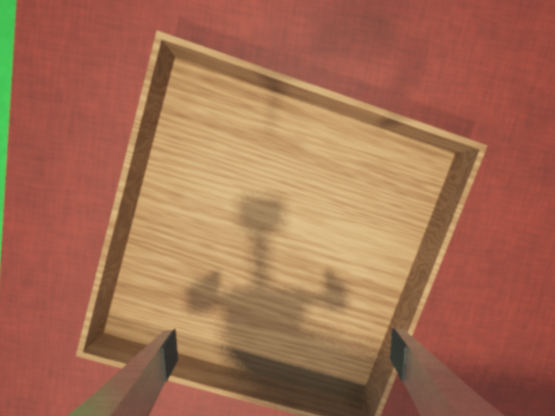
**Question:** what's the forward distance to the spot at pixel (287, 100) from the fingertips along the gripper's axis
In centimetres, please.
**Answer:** 19.9

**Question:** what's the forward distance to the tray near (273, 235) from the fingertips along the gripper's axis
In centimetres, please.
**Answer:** 19.0

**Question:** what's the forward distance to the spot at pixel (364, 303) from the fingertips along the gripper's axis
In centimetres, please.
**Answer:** 19.0

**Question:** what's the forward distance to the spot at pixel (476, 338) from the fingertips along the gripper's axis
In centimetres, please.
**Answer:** 19.5

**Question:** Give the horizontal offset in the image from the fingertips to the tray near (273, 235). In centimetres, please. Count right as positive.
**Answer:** -1.0

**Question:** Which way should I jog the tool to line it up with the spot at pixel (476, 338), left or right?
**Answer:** right

